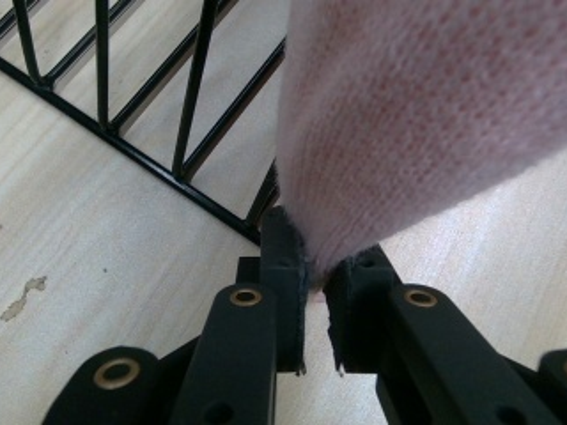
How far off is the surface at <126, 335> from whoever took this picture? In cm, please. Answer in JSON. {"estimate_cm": 13.3}
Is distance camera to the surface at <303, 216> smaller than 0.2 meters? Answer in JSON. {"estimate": true}
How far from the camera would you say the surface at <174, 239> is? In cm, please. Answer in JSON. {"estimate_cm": 14.1}
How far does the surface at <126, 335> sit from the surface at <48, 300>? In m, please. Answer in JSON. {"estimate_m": 0.030}
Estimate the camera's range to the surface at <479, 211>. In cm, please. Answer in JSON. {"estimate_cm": 15.5}
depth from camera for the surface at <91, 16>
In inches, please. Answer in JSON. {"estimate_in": 6.2}
